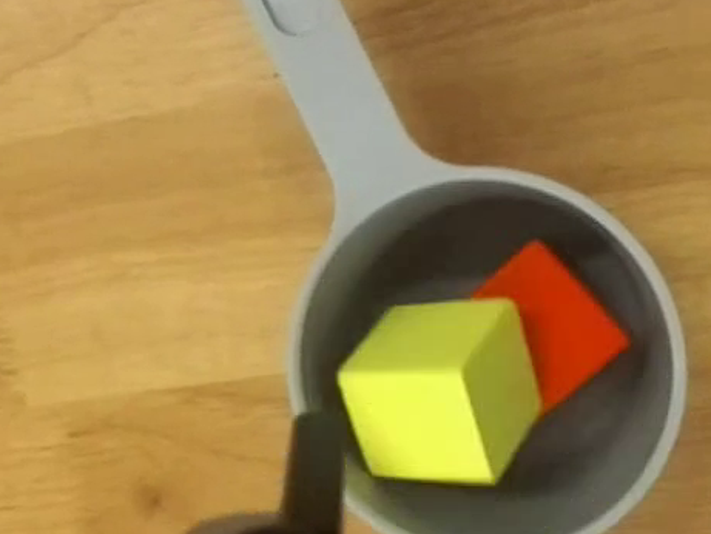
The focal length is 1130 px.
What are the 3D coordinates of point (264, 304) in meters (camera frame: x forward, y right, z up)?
(0.315, -0.025, -0.011)

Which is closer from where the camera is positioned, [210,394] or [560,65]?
[560,65]

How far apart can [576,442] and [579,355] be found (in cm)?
3.6

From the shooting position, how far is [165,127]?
0.317 m

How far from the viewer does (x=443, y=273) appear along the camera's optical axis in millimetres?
294

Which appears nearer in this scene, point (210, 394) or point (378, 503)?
point (378, 503)

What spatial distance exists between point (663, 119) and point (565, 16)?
36mm

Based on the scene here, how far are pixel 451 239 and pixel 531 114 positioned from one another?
0.039 m

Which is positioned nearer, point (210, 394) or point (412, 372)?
point (412, 372)

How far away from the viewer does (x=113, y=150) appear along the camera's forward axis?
32.2 centimetres

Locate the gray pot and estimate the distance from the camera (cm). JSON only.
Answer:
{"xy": [594, 466], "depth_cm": 27.2}

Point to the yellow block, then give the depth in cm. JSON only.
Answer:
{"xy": [423, 412], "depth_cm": 24.2}

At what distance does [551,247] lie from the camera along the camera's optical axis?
0.276 metres

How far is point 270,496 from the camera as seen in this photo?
0.319 metres

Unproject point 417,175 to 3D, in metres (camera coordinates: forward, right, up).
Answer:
(0.242, 0.013, 0.019)

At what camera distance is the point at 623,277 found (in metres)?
0.265

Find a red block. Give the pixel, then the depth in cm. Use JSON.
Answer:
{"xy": [569, 329], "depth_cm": 26.3}

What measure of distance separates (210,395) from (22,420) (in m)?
0.061

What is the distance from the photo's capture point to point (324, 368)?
262 mm

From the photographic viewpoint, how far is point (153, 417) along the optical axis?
0.326m
